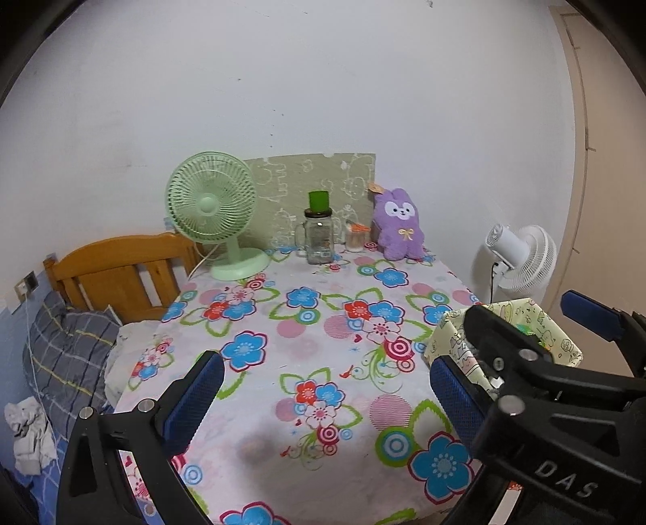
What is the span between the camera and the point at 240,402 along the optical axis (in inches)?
12.06

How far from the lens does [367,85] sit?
1.784ft

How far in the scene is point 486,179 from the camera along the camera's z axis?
0.707m

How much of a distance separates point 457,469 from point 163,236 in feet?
2.939

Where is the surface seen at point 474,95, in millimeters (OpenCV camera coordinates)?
(505, -634, 550)

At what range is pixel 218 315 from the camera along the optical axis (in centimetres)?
48.0

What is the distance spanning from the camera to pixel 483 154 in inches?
26.02

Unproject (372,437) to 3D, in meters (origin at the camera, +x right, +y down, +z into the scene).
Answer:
(0.057, 0.189, 0.256)

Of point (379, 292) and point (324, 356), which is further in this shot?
point (379, 292)

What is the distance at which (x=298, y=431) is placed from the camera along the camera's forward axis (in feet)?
0.883

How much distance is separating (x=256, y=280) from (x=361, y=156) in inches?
18.04

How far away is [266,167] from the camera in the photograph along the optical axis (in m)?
0.647

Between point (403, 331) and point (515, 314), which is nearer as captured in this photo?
point (515, 314)

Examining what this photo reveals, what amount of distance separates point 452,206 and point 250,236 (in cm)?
68.4

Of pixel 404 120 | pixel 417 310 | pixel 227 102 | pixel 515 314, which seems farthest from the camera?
pixel 404 120

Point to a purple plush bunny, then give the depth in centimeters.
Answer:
(398, 224), 64.6 centimeters

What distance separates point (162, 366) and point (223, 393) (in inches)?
5.65

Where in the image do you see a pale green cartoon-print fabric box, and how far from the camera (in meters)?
(448, 343), 0.279 meters

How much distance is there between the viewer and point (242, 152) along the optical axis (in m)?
0.614

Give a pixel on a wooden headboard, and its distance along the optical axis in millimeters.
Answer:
(117, 275), 701 millimeters
